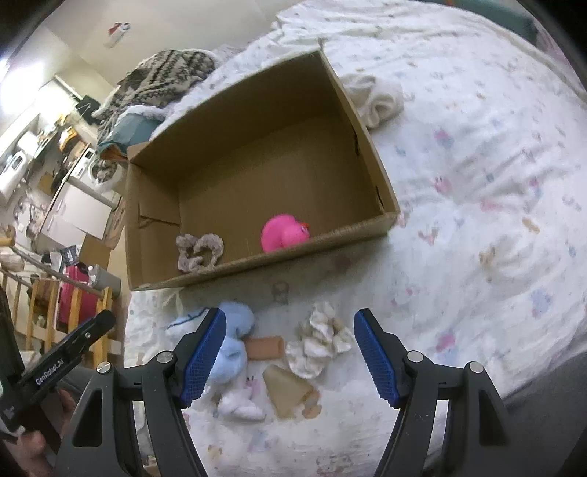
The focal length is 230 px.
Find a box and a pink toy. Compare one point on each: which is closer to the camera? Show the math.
Box: at (367, 226), depth ≈ 14.2 cm
Pink toy: at (284, 233), depth ≈ 21.9 cm
Depths: 14.2 < 21.9
Closer: box
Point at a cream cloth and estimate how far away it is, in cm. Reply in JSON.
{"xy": [319, 345], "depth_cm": 16.8}
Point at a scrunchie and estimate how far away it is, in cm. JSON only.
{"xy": [200, 251], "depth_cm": 29.4}
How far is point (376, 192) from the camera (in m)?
0.189
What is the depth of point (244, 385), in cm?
19.9
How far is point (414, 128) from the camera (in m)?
0.234
